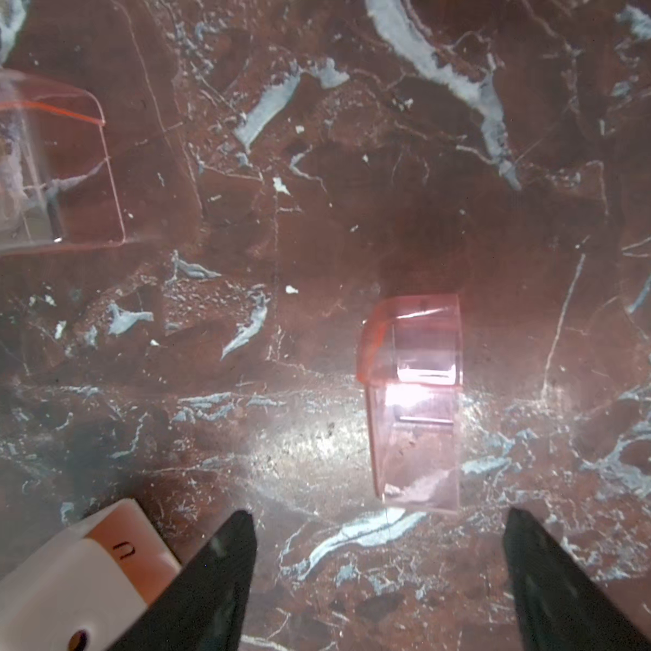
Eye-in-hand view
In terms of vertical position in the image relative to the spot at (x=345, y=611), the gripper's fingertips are further up.
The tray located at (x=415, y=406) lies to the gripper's right.
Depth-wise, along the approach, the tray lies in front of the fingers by 7.0cm.
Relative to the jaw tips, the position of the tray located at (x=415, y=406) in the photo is higher.
